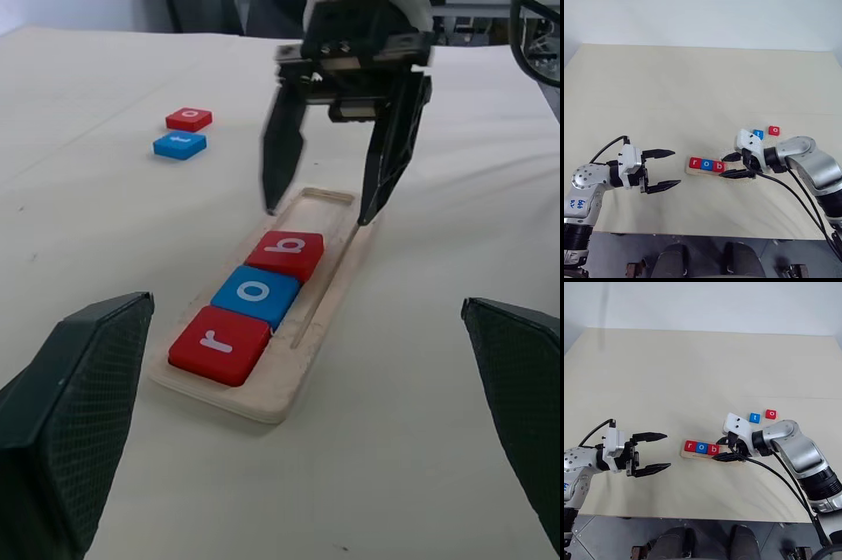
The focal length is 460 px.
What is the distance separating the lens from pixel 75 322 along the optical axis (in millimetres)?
75

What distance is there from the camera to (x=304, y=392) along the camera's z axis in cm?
16.5

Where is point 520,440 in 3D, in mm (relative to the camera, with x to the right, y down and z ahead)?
(42, 28, 81)

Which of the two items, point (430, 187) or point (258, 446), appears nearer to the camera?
point (258, 446)

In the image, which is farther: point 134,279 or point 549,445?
point 134,279

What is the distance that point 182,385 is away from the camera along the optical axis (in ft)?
0.53

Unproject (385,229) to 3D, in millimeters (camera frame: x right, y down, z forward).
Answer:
(56, -27, 245)

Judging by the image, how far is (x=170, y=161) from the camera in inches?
13.18

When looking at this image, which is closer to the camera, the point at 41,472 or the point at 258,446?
the point at 41,472

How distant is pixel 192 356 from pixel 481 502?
9.8cm

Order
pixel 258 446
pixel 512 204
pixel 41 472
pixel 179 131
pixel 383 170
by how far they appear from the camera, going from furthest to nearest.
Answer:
pixel 179 131 → pixel 512 204 → pixel 383 170 → pixel 258 446 → pixel 41 472

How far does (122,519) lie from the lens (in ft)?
0.36

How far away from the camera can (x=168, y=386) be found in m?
0.16

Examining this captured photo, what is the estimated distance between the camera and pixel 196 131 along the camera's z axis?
37.8 centimetres

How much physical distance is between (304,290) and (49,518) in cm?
14.7

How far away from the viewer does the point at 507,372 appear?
3.36 inches

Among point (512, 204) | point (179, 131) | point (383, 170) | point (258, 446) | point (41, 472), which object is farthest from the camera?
point (179, 131)

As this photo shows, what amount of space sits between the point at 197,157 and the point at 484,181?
199 mm

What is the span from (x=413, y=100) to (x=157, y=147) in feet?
0.70

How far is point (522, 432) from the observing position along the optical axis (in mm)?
80

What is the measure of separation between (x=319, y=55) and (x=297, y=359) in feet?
0.42

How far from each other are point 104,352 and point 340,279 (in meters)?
0.14

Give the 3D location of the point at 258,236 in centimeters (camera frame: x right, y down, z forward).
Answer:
(-1.1, -2.2, 23.1)
